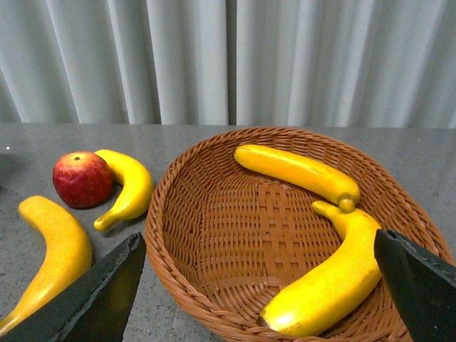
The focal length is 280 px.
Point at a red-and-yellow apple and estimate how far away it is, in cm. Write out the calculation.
Location: (83, 178)
Edge pixels: (73, 151), (92, 207)
Size in the image = √((92 − 73)² + (207 − 151)²) = 59 px
True size ≈ 7.6 cm
Depth = focal length × true size / size in the image = 280 × 7.6 / 59 = 36.1 cm
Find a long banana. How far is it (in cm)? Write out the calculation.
Location: (303, 171)
Edge pixels: (293, 183), (305, 157)
Size in the image = √((305 − 293)² + (183 − 157)²) = 29 px
True size ≈ 3.9 cm
Depth = focal length × true size / size in the image = 280 × 3.9 / 29 = 37.7 cm
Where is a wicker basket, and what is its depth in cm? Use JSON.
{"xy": [233, 233], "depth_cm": 31.9}
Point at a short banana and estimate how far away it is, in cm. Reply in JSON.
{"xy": [132, 203], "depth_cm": 33.4}
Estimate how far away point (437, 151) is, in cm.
52.4
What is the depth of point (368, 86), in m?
0.612
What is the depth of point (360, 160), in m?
0.360
